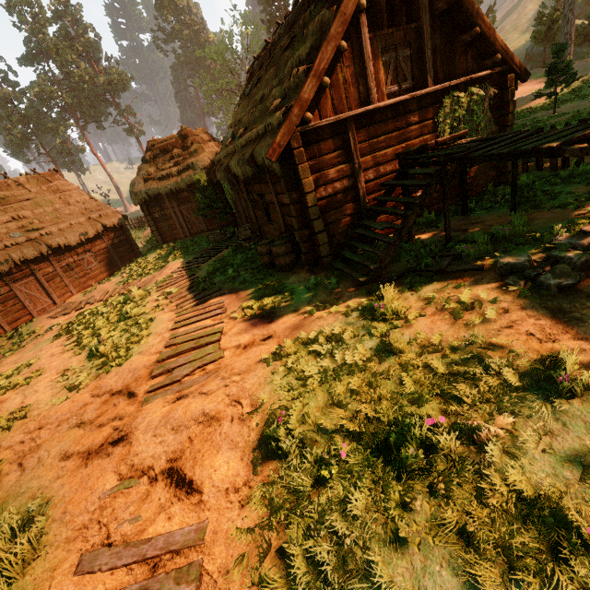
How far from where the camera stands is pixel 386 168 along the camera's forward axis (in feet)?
29.2

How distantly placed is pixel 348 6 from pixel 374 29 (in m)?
4.38

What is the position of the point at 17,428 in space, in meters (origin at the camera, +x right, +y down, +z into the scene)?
(-5.59, 2.69, 5.95)

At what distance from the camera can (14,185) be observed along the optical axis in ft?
64.4

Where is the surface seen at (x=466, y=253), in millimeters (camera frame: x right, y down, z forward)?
(3551, -852, 6125)

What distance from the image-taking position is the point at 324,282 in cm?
777

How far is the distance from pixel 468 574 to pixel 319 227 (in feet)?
24.1

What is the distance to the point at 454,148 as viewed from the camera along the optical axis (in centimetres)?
705

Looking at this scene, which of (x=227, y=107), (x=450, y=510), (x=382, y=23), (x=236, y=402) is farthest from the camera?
(x=227, y=107)

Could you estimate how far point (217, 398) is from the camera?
450 centimetres

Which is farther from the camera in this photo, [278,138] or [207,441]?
[278,138]

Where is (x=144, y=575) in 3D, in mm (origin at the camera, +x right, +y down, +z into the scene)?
(-1456, 2712, 2850)

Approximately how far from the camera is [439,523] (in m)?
2.48

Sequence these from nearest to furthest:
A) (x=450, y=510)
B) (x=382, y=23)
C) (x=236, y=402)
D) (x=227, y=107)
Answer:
1. (x=450, y=510)
2. (x=236, y=402)
3. (x=382, y=23)
4. (x=227, y=107)

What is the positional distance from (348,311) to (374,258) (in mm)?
3012

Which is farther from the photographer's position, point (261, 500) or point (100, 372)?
point (100, 372)

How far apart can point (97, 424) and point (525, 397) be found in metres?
6.48

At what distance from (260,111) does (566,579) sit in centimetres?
1238

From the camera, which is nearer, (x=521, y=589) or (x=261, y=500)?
(x=521, y=589)

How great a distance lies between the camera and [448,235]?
7.34 metres

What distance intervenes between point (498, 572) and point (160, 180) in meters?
22.0

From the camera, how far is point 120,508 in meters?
3.56

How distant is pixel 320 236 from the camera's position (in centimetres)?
835
